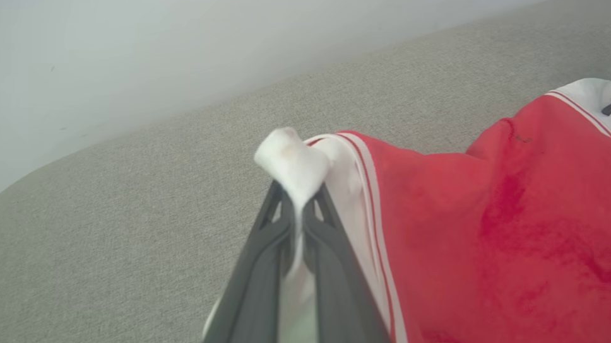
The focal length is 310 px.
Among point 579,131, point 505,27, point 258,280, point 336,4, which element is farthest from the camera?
point 336,4

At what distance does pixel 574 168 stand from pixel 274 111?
0.963ft

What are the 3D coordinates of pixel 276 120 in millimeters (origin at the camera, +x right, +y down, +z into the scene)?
(-33, -60, 357)

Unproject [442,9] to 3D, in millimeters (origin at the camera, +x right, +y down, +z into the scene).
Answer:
(273, -323, 587)

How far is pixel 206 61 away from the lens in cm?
53.8

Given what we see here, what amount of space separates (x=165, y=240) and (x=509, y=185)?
29.2 centimetres

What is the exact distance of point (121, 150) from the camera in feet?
1.264

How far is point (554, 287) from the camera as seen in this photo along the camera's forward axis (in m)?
0.192

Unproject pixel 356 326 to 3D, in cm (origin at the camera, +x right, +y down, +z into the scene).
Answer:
(1.0, 3.0, 5.9)

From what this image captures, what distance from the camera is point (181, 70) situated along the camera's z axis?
539 mm

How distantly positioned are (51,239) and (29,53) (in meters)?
0.336

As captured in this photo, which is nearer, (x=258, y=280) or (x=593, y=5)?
(x=258, y=280)

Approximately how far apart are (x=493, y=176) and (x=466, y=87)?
0.465 feet

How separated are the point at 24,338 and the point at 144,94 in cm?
41.7

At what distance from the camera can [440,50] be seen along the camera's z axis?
1.310 ft

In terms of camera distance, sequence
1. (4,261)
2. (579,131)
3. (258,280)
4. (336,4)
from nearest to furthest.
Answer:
(258,280) < (579,131) < (4,261) < (336,4)

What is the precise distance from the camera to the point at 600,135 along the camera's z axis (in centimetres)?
23.9

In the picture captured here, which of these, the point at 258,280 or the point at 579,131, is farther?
the point at 579,131

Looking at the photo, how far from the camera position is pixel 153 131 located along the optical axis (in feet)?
1.316

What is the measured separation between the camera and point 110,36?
1.538 ft

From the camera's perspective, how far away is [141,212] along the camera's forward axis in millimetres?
304

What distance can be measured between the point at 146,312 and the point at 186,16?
17.06 inches

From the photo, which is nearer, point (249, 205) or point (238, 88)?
point (249, 205)
